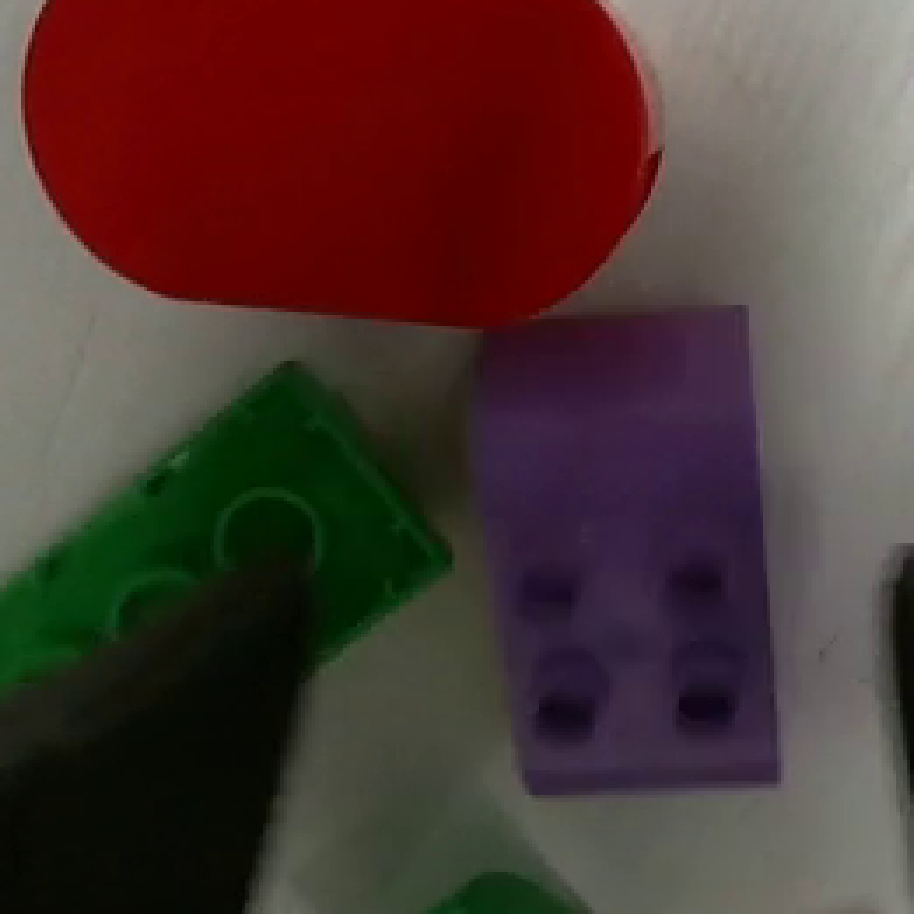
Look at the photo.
**Question:** Measure the purple rectangular brick for me, longest side.
**Answer:** about 2.2 inches

**Question:** Judging by the image, how wide do you think the purple rectangular brick is?
**Answer:** about 1.2 inches

**Question:** Please tell me the depth of the purple rectangular brick as seen from the camera.
**Answer:** about 5.8 inches

